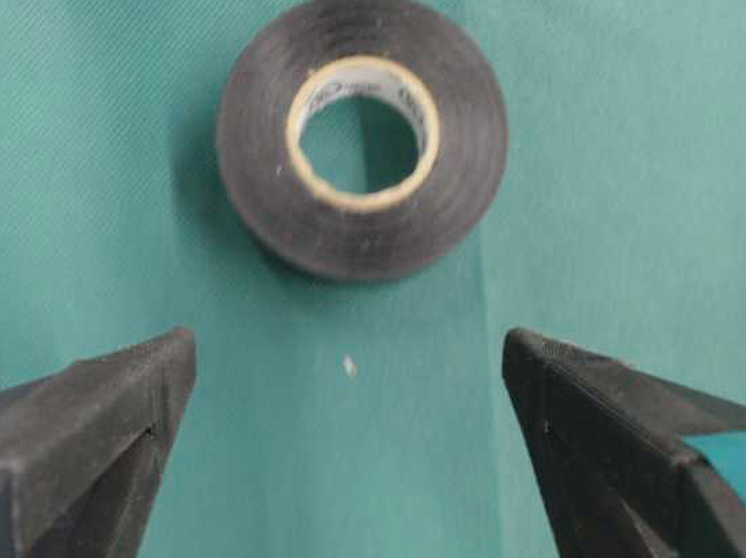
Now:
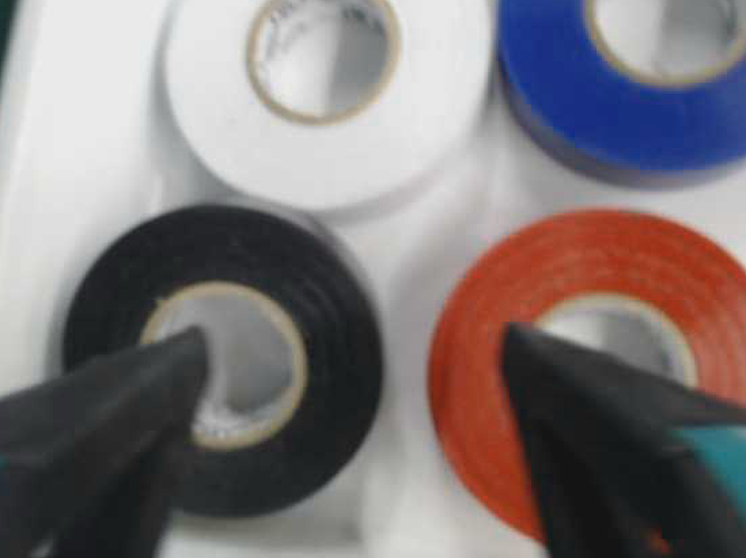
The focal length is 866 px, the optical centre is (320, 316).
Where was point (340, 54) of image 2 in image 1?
out of view
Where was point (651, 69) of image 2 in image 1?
out of view
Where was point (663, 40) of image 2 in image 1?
out of view
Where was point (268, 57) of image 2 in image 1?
out of view
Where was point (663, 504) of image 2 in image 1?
on the gripper
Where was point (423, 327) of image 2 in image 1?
out of view
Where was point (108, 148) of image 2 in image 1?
out of view
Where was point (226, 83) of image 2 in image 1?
out of view
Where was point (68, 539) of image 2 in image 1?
on the gripper
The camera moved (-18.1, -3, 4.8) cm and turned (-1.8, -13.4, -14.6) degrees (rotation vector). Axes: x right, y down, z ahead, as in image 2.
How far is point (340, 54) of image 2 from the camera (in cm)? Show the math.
Match in image 1: out of view, so can't triangulate
Depth by eye ≈ 21.4 cm
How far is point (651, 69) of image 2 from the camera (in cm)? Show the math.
Match in image 1: out of view, so can't triangulate
Depth by eye ≈ 20.1 cm
